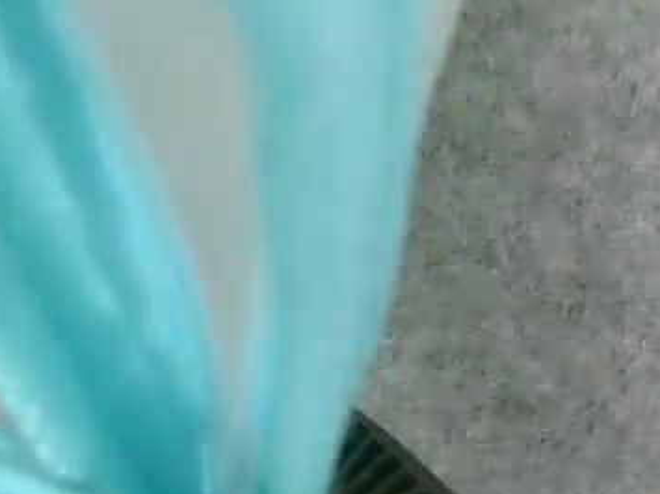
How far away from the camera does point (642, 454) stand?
0.872 feet

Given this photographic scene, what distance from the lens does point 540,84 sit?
0.25m

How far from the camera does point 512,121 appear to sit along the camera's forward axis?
249 millimetres

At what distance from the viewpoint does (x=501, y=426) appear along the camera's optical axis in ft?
0.82

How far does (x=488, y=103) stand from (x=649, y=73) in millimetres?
56

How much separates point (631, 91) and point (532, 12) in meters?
0.04

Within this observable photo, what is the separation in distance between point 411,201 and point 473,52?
0.05m

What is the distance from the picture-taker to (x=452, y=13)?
0.793ft

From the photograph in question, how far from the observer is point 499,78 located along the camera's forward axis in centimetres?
24.7

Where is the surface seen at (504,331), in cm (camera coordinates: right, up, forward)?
(5.2, -2.5, 25.0)

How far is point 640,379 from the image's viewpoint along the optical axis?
265 mm

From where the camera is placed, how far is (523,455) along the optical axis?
25.3cm

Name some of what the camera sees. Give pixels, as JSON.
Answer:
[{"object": "pouch", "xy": [216, 114]}]

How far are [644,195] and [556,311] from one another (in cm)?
4.6

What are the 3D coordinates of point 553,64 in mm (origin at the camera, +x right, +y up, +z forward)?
(66, 54, 253)
